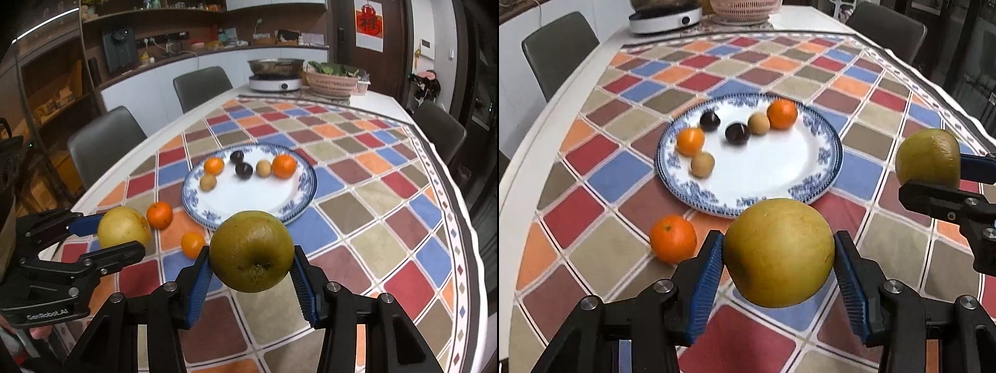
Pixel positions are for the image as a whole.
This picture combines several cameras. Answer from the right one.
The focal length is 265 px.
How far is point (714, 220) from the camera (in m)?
0.240
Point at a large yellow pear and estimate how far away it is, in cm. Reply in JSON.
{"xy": [779, 252], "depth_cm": 8.8}
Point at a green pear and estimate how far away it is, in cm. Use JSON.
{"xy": [928, 158], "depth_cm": 13.8}
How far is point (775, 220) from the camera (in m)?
0.096
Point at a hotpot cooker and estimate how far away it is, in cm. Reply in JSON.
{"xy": [665, 11], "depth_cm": 63.4}
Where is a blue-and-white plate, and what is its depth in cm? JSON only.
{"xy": [773, 187], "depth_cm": 27.0}
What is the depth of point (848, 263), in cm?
9.0
